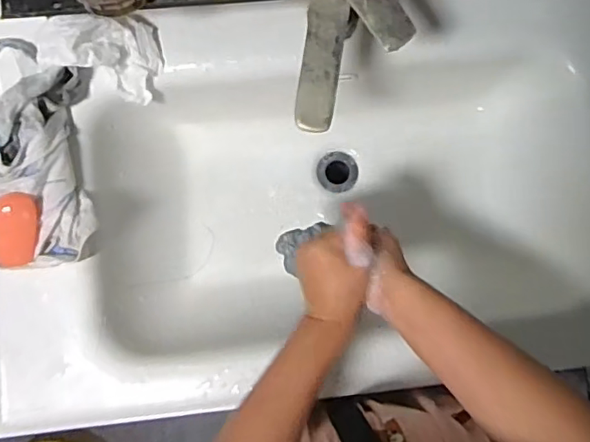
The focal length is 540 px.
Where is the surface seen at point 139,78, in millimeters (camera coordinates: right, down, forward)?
(-173, -162, 624)

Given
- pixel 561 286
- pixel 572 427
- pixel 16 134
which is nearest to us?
pixel 572 427

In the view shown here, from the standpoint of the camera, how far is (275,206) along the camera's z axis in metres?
0.761

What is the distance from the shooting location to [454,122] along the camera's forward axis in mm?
722

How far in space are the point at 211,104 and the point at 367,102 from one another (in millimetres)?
213

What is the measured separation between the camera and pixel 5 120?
1.901ft

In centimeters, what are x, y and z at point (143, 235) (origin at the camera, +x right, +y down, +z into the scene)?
(-18.7, 1.7, 69.7)

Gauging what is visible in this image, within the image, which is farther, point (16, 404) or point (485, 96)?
point (485, 96)

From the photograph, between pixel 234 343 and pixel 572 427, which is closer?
pixel 572 427

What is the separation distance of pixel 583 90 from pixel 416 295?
35.4 cm

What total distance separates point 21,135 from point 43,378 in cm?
25.9

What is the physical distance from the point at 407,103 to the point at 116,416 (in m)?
0.526

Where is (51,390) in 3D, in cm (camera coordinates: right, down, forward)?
(-25.8, 18.0, 61.0)

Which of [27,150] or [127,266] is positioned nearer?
[27,150]

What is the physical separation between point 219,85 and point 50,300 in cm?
32.6

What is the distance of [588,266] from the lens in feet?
2.082

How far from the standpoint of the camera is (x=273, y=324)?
673 millimetres

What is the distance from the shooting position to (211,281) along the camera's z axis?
0.739 m

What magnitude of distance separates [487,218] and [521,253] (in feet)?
0.206

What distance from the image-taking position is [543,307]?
671mm

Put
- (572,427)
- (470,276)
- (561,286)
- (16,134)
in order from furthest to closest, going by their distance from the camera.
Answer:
1. (470,276)
2. (561,286)
3. (16,134)
4. (572,427)

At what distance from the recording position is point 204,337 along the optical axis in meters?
0.649

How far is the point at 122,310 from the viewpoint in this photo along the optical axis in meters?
0.655
